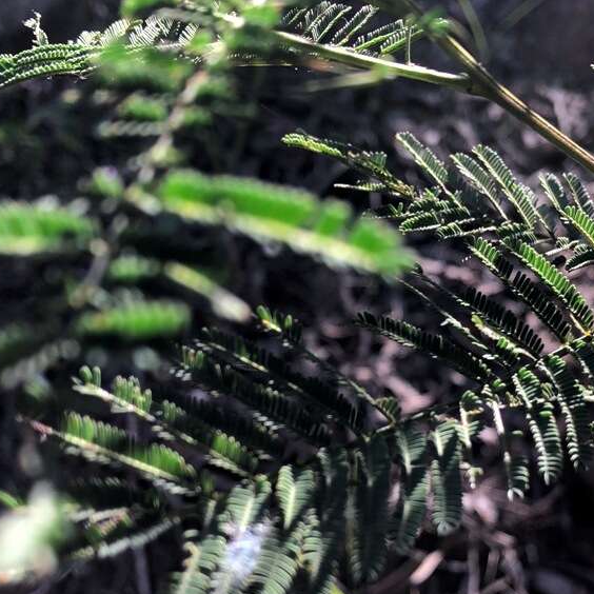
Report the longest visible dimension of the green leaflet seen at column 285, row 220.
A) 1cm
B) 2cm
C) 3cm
C
